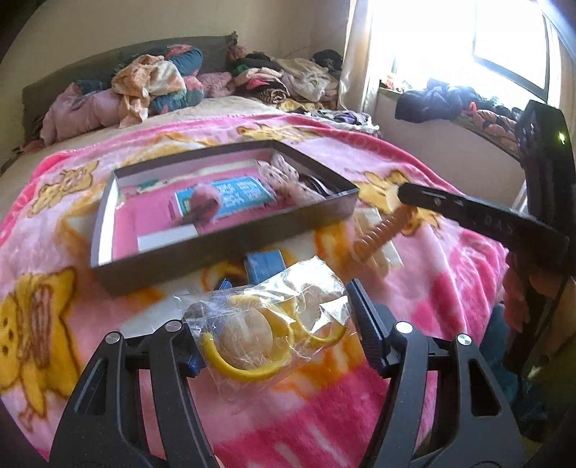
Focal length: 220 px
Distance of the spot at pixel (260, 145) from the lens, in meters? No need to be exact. Depth: 0.40 meters.
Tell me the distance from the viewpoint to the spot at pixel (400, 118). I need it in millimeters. That's 1460 millimeters.
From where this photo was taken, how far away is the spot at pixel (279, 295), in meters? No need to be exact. Looks like 0.10 meters.
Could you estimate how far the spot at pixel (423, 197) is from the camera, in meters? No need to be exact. Looks like 0.15 meters.
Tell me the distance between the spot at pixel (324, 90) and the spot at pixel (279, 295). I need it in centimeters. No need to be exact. Somewhere around 188 centimeters.
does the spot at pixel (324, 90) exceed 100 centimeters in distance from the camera yes
